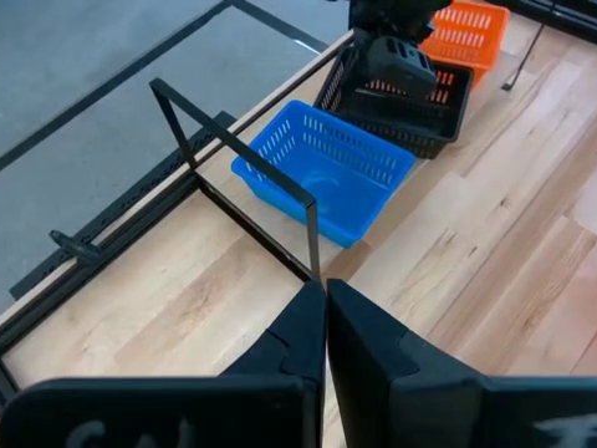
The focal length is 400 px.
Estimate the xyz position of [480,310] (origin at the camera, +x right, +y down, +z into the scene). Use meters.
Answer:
(0.191, 0.091, 0.428)

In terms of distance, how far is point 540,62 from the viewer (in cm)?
59.6

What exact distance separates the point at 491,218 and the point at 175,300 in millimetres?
380

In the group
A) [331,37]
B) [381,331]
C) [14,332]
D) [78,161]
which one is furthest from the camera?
[331,37]

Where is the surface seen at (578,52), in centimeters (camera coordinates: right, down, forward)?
(41.0, -25.0, 60.0)

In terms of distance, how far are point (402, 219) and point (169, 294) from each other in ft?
0.941

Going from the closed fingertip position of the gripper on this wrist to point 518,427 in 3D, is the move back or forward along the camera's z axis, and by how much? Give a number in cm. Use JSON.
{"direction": "back", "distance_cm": 7.3}

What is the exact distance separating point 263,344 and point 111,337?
1.424 feet

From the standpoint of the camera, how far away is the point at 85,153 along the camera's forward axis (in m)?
1.720

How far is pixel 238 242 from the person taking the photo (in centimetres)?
48.5

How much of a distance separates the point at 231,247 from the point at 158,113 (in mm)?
1523

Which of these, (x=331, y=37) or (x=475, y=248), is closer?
(x=475, y=248)

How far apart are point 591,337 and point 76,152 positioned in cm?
188.1

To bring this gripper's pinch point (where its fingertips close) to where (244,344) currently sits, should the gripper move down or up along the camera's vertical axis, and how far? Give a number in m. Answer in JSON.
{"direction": "down", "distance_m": 0.108}

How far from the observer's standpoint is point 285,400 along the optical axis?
0.035 m

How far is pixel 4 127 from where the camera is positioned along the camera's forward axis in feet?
6.042

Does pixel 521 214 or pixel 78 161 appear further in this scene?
pixel 78 161

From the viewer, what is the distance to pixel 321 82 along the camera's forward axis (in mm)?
571

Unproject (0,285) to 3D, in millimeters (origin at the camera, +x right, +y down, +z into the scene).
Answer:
(-1112, 230, 1448)

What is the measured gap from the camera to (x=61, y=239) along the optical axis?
0.459 meters

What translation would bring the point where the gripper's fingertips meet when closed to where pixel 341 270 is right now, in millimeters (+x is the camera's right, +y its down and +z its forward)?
(42, 33, 350)

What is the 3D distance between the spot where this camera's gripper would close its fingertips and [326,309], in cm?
2.3

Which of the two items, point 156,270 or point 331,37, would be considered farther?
point 331,37

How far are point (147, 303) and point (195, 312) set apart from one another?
0.196 feet

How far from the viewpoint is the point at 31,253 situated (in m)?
1.505

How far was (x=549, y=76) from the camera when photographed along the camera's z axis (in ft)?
1.907

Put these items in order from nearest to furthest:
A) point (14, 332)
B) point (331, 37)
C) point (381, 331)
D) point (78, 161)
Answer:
point (381, 331)
point (14, 332)
point (78, 161)
point (331, 37)
